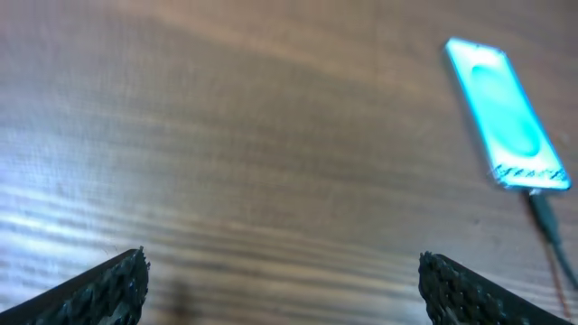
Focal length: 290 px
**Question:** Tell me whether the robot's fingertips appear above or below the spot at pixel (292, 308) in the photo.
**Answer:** above

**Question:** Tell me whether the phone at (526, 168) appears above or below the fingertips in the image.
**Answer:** above

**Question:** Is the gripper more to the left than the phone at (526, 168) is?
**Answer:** yes

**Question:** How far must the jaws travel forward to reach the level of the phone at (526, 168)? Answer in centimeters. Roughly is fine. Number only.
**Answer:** 12

